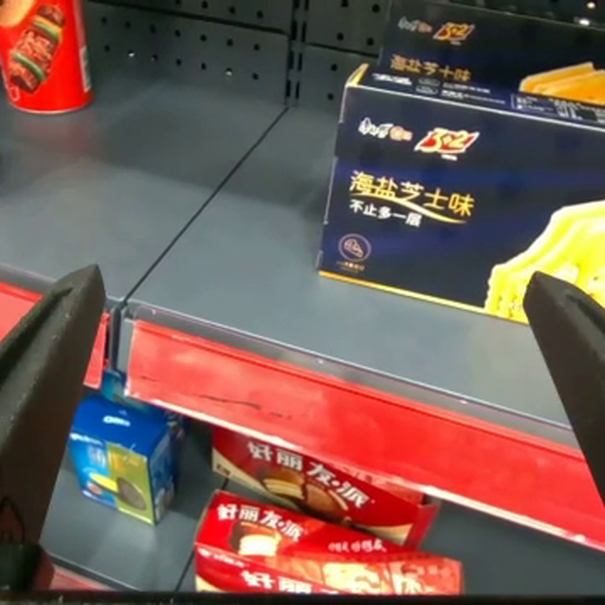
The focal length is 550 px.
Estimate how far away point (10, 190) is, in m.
0.352
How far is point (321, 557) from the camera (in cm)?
50.4
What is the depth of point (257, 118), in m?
0.462
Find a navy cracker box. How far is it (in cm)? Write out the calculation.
Pixel: (501, 185)
Edges: (511, 318), (548, 97)
Apparent size = √((548 − 511)² + (318 − 97)²) = 224 px
Real size ≈ 11.3 cm
Distance from the camera = focal length × real size ÷ apparent size = 550 × 11.3 ÷ 224 = 27.7 cm
